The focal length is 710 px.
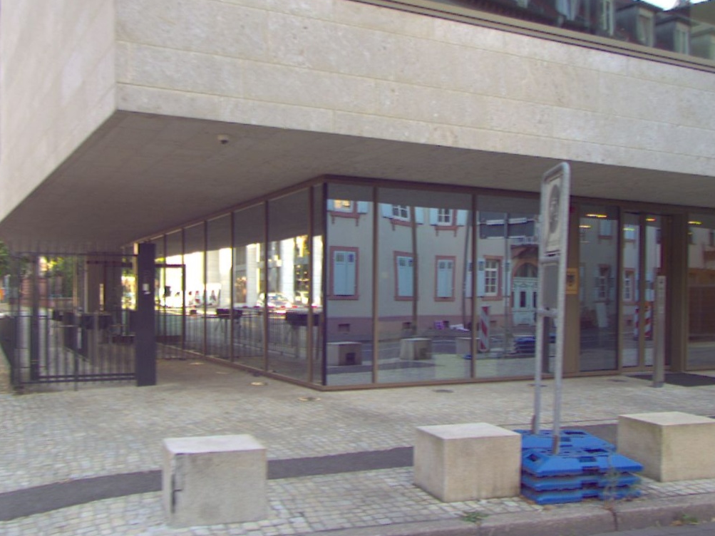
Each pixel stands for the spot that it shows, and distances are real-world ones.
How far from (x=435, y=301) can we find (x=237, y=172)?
20996mm

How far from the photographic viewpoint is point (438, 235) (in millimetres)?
30157

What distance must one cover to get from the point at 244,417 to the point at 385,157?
11.7ft

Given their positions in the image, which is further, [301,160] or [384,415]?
[301,160]

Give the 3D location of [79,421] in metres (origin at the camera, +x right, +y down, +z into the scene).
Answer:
(-3.11, 1.65, 7.58)

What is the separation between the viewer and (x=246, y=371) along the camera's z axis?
38.9ft

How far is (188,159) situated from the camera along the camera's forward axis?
8930 mm

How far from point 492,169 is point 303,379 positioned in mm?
3934

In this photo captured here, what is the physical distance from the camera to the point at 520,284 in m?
33.8

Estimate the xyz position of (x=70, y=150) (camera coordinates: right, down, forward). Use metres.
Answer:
(-3.44, -1.37, 8.28)

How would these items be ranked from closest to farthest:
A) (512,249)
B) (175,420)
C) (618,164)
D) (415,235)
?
(175,420)
(618,164)
(415,235)
(512,249)

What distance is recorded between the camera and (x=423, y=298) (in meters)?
29.7

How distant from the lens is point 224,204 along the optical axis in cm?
1354

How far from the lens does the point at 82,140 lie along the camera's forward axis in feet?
25.4

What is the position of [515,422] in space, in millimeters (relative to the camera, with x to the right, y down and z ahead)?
(1719, 1634, 7914)

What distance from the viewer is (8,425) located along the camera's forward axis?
729cm

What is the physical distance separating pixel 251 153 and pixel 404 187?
3665 mm

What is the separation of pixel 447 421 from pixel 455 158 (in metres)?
3.28

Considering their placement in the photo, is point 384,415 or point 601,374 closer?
point 384,415

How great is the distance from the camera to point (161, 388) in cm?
984

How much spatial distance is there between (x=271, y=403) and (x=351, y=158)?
3.15m

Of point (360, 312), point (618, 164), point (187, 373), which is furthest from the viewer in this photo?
point (360, 312)

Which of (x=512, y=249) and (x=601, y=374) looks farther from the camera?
(x=512, y=249)
